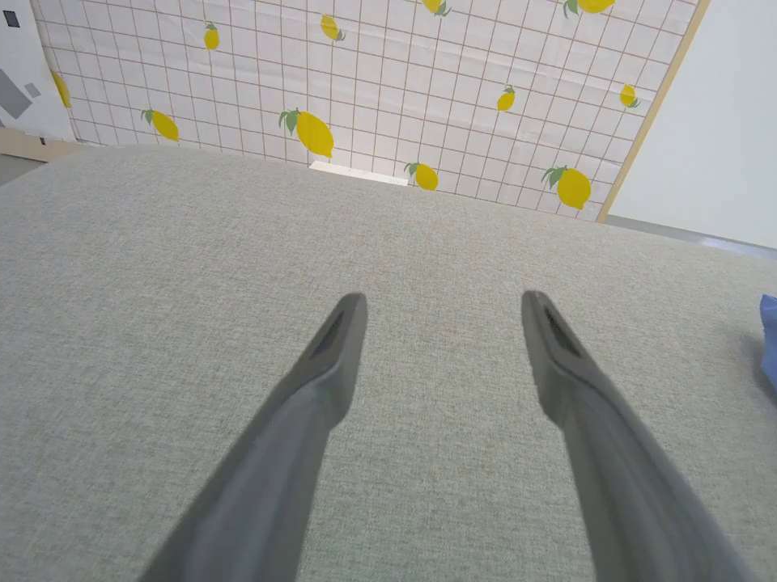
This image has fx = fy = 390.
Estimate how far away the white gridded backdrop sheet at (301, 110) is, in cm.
83.9
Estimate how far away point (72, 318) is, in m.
0.19
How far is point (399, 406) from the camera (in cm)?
18.4
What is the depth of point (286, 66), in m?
0.77
